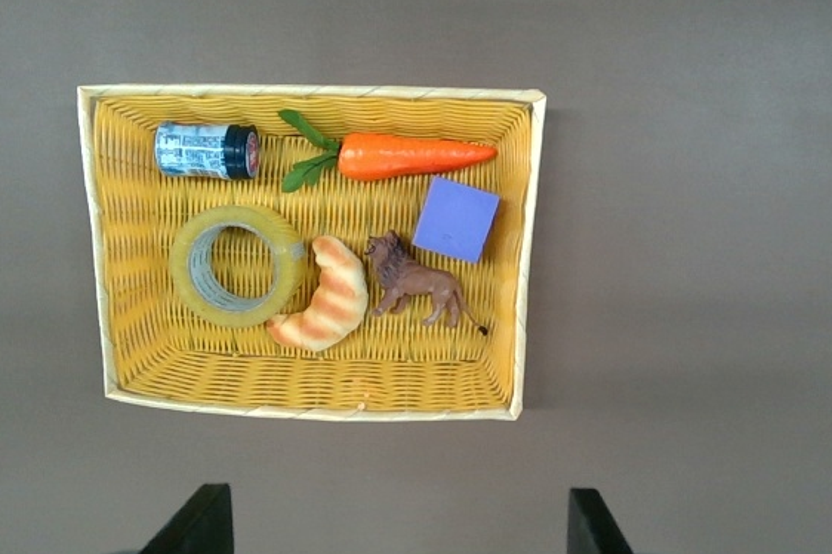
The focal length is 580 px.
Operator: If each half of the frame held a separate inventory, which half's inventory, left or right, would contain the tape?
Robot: left
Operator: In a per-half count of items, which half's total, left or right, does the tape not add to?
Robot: right
